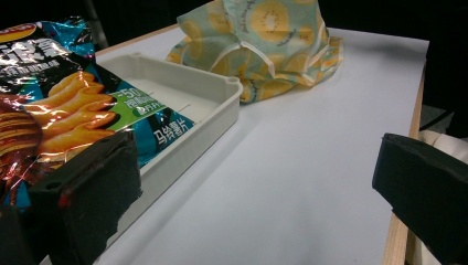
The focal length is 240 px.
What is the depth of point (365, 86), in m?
0.340
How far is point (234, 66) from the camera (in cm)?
29.4
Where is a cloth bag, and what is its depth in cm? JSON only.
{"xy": [258, 41], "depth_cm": 28.4}
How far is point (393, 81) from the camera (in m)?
0.349
